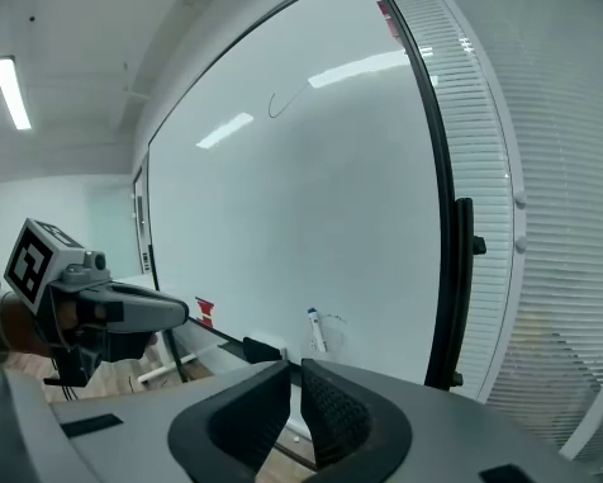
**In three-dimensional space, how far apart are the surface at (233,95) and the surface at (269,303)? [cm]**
53.5

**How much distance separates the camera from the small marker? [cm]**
32.9

